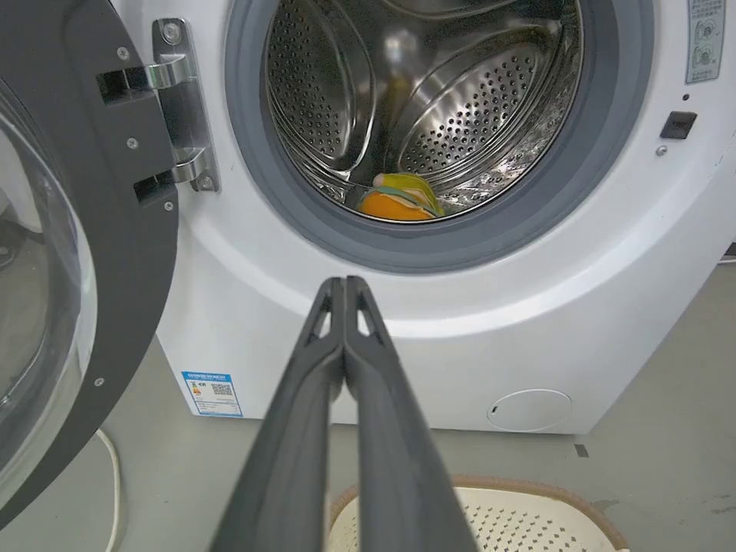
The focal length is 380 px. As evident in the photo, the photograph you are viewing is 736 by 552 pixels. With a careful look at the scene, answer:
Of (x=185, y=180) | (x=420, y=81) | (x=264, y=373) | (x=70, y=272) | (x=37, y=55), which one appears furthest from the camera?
(x=420, y=81)

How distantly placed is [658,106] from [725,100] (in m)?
0.049

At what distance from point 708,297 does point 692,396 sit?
1.080 ft

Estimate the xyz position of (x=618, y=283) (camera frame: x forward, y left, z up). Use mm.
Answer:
(388, -253, -7)

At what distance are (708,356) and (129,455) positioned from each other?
104.7cm

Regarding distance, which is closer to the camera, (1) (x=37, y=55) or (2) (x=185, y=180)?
(1) (x=37, y=55)

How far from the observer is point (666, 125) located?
0.309m

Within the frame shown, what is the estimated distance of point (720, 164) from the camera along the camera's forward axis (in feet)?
1.015

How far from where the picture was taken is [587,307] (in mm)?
409

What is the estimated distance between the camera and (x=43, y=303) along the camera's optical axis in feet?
0.791

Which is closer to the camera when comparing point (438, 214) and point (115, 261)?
point (115, 261)

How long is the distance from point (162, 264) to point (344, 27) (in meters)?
0.475

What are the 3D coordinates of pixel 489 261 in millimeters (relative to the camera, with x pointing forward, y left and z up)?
(401, -126, 16)

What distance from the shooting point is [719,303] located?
854 millimetres

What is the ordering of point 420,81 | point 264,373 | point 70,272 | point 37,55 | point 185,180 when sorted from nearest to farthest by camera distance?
point 37,55, point 70,272, point 185,180, point 264,373, point 420,81

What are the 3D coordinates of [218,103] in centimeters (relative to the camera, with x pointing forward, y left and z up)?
(30.5, 12.8, 14.6)

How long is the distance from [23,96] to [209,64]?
135 mm

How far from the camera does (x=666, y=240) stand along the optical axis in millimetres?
355

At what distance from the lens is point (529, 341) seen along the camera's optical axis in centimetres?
44.6

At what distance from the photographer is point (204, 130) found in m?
0.312

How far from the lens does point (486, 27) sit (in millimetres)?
564

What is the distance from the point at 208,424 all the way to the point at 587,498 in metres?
0.570
